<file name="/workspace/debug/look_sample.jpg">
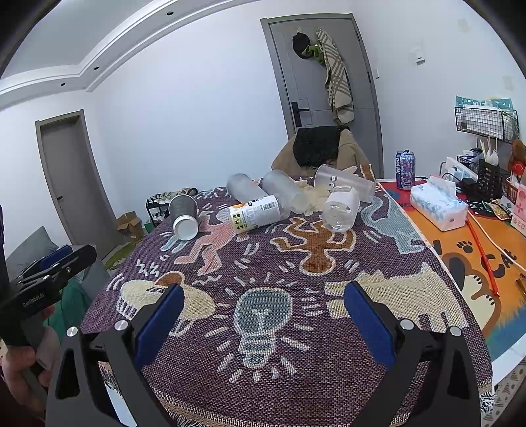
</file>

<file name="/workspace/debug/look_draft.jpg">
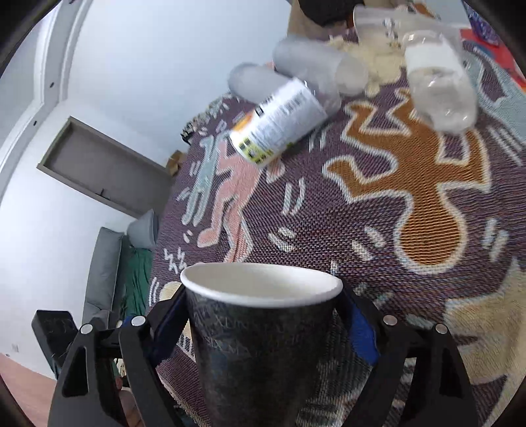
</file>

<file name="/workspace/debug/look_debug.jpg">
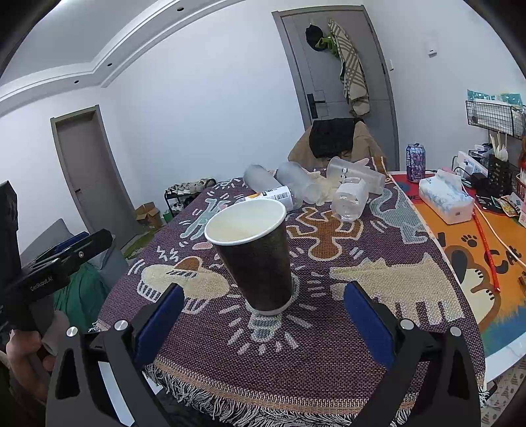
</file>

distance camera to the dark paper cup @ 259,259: 0.19 m
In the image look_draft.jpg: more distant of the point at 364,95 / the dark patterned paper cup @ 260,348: the point at 364,95
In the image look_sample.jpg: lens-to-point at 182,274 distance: 0.36 m
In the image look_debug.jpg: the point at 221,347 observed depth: 0.22 m
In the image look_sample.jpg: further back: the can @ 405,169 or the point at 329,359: the can @ 405,169
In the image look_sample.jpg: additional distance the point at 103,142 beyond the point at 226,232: 1.41 m
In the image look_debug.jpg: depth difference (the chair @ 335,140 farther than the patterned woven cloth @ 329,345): 0.79 m
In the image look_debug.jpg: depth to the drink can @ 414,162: 0.44 m
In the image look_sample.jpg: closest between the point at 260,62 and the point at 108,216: the point at 260,62
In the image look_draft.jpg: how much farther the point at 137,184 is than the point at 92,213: 0.52 m
